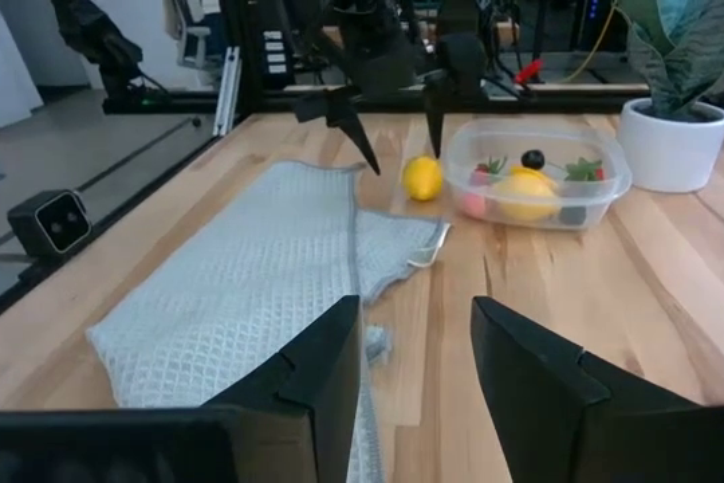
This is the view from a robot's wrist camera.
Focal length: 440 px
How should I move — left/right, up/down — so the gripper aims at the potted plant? 0.251 m right, then 0.091 m up
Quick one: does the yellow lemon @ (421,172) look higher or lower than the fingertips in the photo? Higher
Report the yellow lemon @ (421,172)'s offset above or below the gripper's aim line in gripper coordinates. 0.036 m down
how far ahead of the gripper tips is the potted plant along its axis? About 0.316 m
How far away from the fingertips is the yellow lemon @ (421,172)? About 0.345 m
